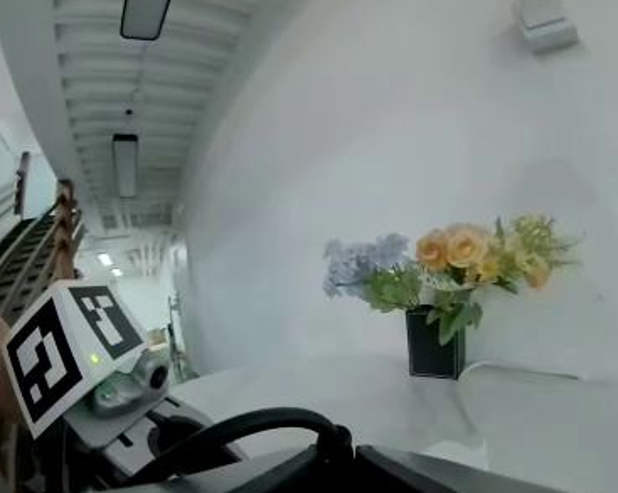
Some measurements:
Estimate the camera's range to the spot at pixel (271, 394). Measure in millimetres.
421 mm.

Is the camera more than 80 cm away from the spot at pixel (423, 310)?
No.

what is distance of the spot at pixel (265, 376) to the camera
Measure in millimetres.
530 mm.

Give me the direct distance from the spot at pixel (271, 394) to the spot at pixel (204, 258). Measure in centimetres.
169.2 cm.

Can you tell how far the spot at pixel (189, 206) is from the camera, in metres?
2.341 m.

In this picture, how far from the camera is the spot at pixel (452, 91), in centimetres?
45.8 cm.

